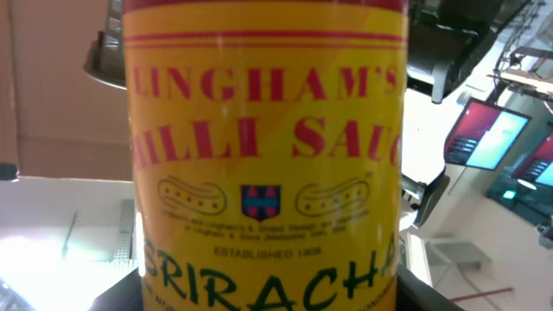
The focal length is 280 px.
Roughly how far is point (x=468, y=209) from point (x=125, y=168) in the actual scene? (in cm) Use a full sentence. Point (x=125, y=168) lies at a distance from point (x=468, y=209) of about 378 cm.
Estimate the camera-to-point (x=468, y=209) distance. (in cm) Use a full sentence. The estimated depth of point (x=468, y=209) from the camera is 334 cm.
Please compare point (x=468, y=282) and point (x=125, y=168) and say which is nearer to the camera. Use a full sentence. In this photo, of point (x=468, y=282) and point (x=125, y=168), the one closer to the camera is point (x=125, y=168).
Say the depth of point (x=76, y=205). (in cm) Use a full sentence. Point (x=76, y=205) is at a depth of 314 cm.
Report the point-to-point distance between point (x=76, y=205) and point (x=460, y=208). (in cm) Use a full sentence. The distance separating point (x=76, y=205) and point (x=460, y=208) is roughly 446 cm.
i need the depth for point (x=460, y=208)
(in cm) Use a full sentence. Relative to the camera, point (x=460, y=208) sits at a depth of 330 cm.
